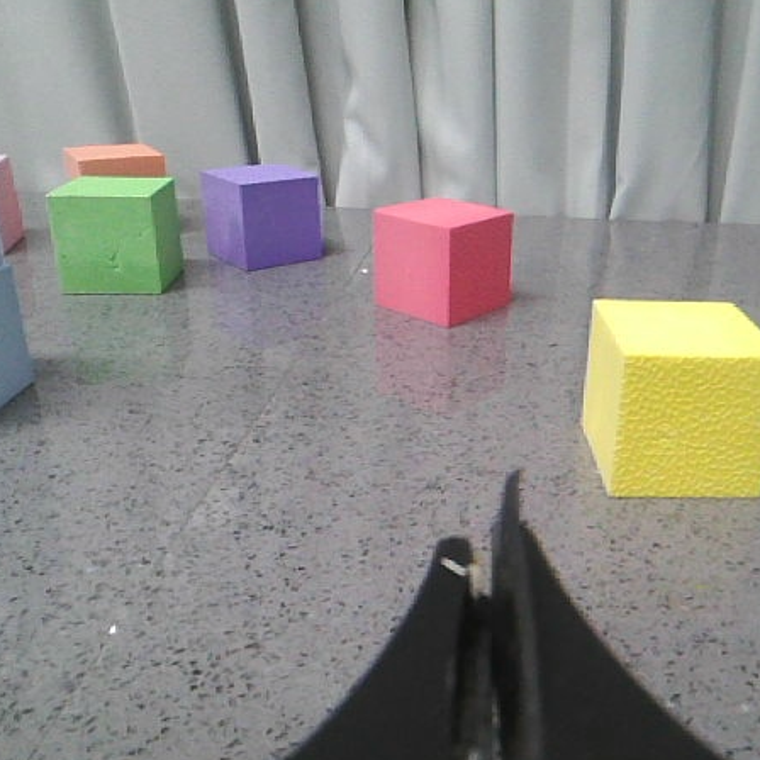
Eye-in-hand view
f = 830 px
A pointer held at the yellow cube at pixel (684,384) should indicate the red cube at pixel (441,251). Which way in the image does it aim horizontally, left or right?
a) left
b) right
a) left
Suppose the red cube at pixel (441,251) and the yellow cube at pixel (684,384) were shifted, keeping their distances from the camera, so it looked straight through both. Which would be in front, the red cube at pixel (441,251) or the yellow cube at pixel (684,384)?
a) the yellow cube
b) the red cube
a) the yellow cube
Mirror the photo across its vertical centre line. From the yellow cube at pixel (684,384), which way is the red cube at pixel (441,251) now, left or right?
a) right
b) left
a) right
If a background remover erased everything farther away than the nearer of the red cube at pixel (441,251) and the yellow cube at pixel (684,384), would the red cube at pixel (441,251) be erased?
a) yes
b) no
a) yes
